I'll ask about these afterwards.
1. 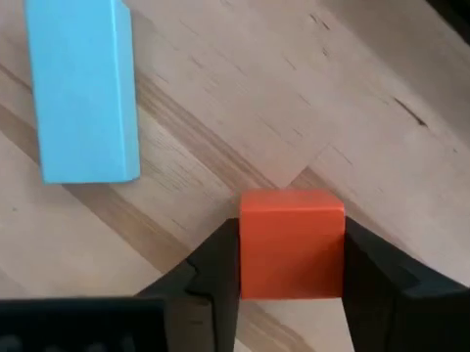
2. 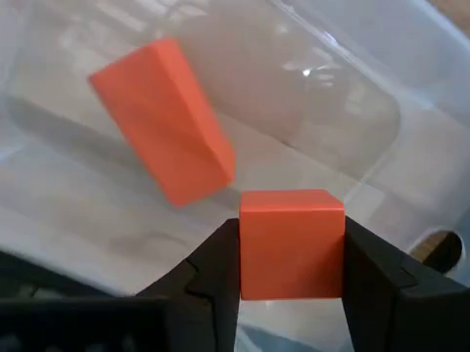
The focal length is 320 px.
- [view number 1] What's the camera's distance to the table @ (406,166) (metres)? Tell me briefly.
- Depth: 0.114 m.
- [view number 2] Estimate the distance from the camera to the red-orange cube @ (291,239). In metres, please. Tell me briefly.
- Depth: 0.090 m.
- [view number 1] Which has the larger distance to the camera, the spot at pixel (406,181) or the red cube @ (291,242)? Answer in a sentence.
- The spot at pixel (406,181) is the farther one.
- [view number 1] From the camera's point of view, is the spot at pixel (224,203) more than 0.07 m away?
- Yes.
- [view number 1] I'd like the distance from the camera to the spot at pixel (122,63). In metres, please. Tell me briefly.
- About 0.107 m.
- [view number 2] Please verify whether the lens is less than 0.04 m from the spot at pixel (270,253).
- No.
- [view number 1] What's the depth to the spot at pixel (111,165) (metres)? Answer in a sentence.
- I'd say 0.108 m.
